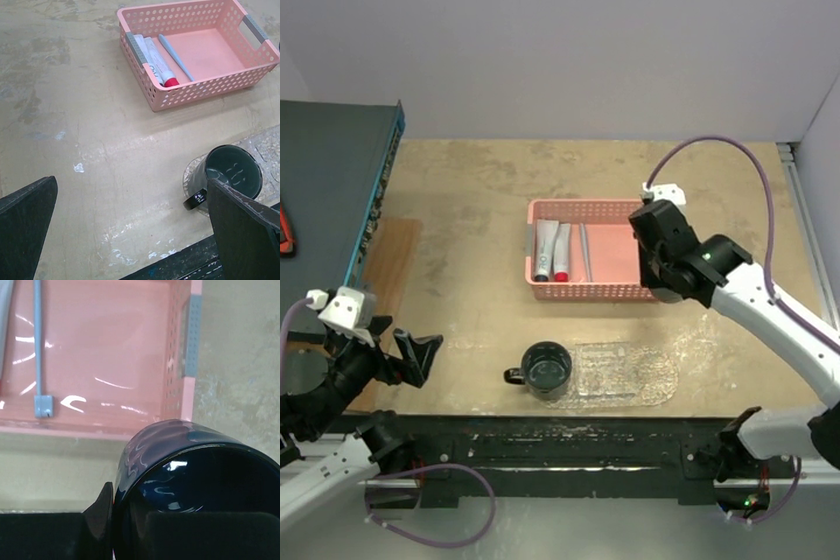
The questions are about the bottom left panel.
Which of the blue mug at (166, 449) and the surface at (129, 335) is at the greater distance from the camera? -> surface at (129, 335)
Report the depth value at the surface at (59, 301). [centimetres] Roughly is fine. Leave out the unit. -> 31
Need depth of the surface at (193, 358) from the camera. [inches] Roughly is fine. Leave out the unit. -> 10
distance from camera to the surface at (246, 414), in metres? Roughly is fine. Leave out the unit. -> 0.34
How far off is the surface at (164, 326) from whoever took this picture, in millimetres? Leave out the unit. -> 326
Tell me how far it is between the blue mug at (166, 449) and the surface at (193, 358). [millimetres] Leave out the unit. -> 152
